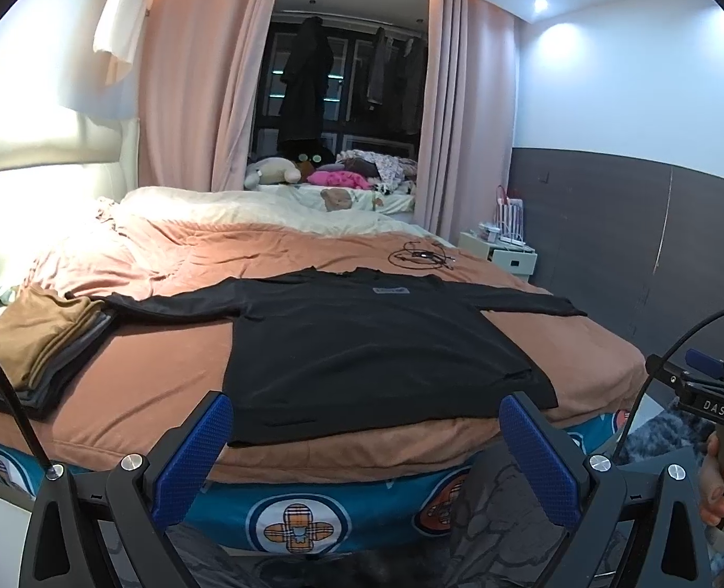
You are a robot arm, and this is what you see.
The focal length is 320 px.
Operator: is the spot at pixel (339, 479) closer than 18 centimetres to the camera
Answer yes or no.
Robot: no
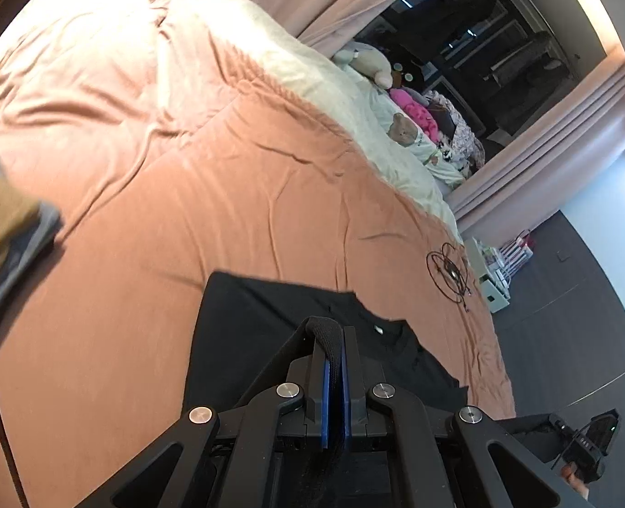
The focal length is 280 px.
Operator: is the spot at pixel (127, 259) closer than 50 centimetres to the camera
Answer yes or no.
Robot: yes
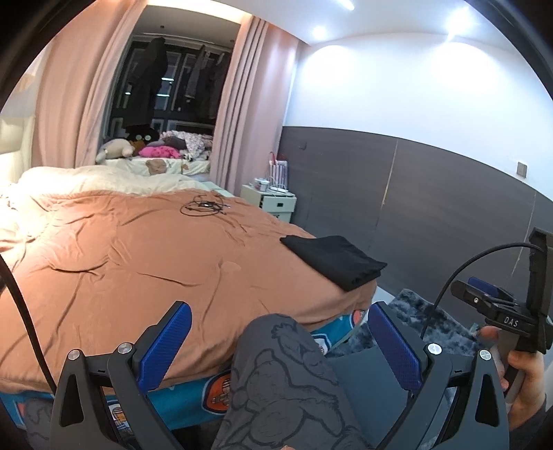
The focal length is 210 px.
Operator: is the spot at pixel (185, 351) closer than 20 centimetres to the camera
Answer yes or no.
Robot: no
